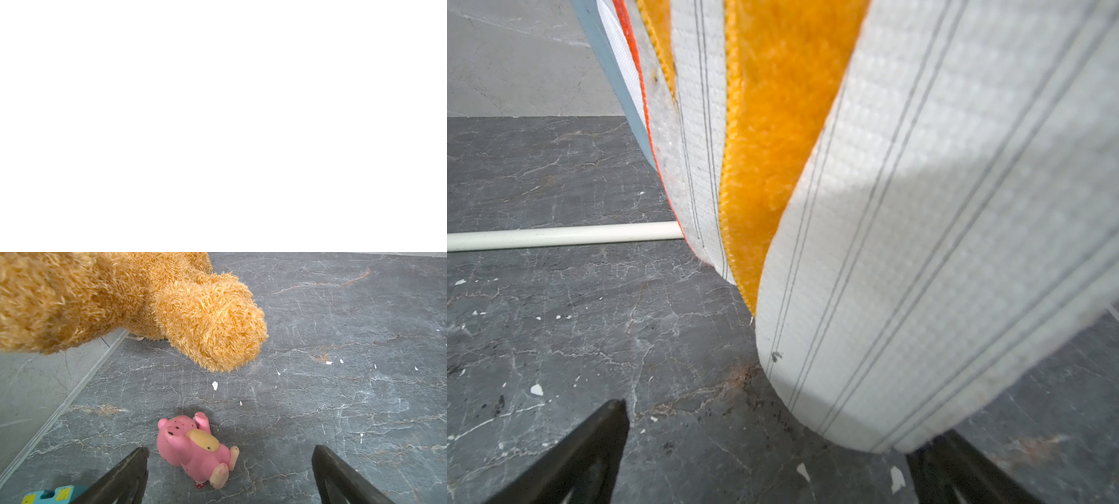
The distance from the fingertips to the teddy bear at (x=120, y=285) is 0.14 meters.
